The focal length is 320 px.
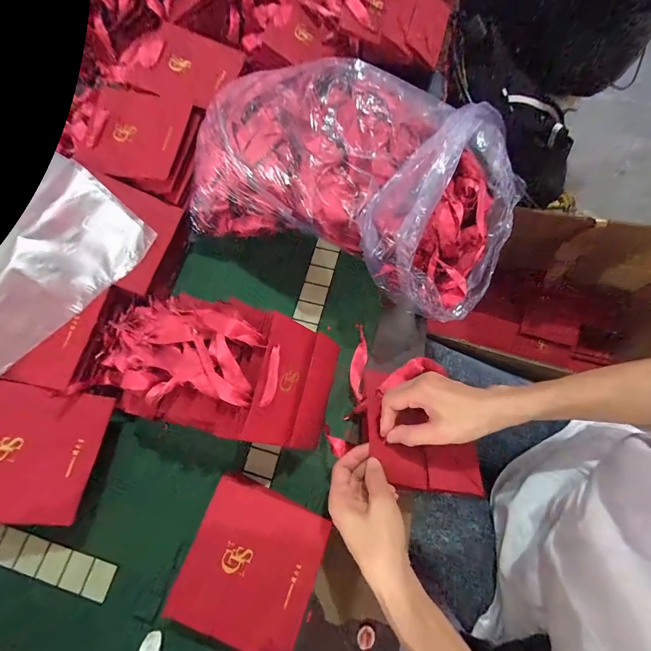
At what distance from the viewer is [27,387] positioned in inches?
14.38

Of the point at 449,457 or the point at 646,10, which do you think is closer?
the point at 449,457

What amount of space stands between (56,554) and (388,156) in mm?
622

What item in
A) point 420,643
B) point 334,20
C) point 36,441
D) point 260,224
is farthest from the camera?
point 334,20

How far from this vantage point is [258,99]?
39.2cm

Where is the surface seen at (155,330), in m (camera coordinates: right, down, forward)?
(-0.202, 0.006, 0.379)

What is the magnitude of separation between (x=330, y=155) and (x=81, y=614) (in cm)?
59.3

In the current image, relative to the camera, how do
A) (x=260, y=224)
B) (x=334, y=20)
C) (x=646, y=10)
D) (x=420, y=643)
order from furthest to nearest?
(x=646, y=10), (x=334, y=20), (x=260, y=224), (x=420, y=643)

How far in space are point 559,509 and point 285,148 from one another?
51.4cm

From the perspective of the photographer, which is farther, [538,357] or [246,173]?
[538,357]

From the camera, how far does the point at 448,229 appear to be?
426 mm

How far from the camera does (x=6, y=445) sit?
346mm

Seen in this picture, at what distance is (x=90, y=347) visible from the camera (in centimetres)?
39.6

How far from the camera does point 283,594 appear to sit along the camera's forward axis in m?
0.34

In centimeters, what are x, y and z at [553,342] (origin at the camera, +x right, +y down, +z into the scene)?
(58.4, 4.4, 81.5)

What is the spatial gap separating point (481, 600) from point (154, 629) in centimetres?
39.3

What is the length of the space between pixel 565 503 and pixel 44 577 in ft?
2.01

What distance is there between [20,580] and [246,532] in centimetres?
28.5

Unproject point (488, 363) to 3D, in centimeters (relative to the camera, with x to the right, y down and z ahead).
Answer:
(28.0, 6.5, 54.6)

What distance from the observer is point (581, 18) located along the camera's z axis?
0.71 m

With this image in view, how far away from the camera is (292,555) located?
1.173ft

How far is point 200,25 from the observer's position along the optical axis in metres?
0.59

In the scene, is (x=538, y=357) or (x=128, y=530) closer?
(x=128, y=530)
